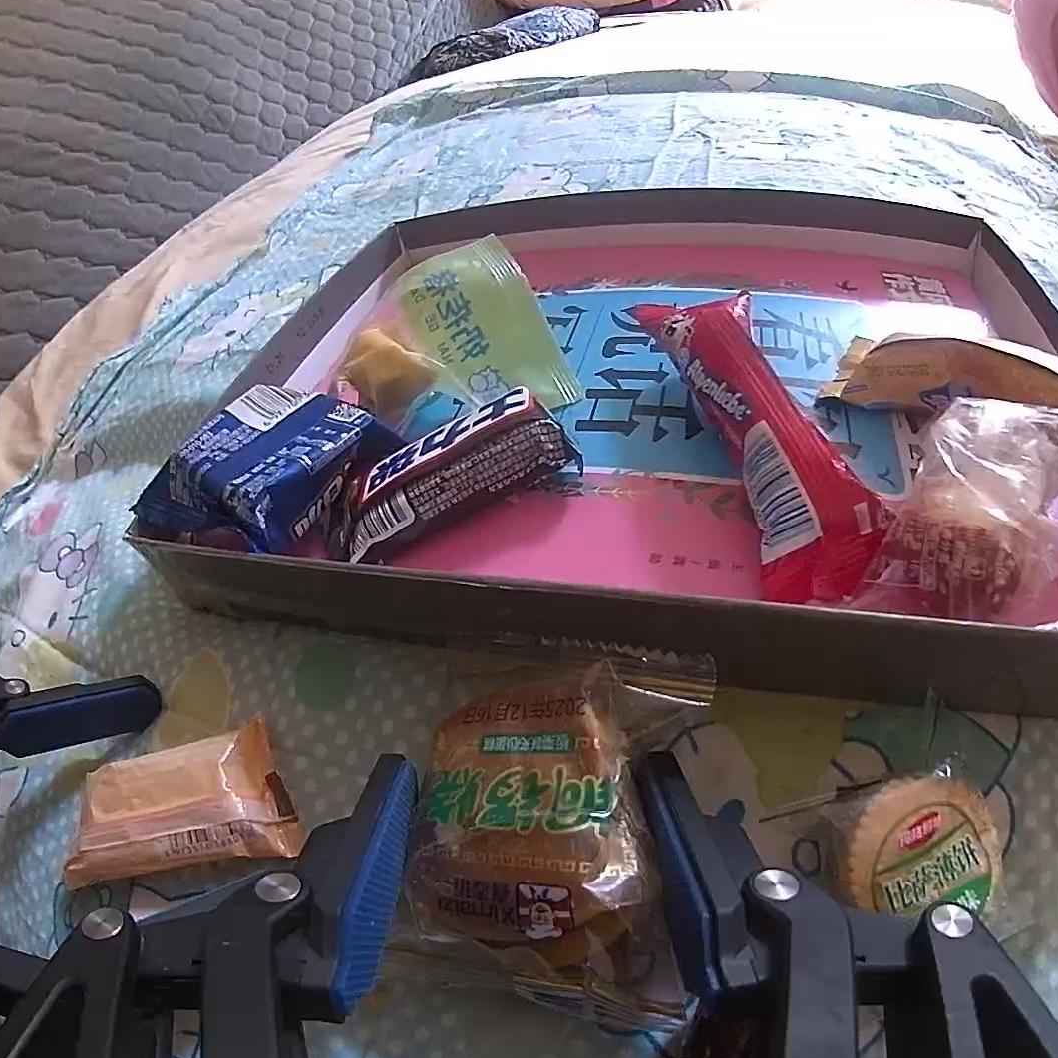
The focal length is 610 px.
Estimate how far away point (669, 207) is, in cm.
23.3
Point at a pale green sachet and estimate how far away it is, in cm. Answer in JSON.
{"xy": [488, 322], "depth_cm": 19.5}
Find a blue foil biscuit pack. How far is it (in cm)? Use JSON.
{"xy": [266, 471], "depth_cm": 15.9}
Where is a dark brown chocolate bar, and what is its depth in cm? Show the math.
Pixel: (458, 482)
Edge pixels: (348, 529), (555, 419)
Size in the image = sqrt((555 - 348)**2 + (529 - 419)**2) = 234 px
True size ~ 6.5 cm
Distance from the camera = focal length * true size / size in the image = 610 * 6.5 / 234 = 16.9 cm
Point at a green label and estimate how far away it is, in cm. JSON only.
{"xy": [919, 857], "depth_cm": 8.4}
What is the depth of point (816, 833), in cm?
11.1
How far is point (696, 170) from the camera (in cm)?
30.2
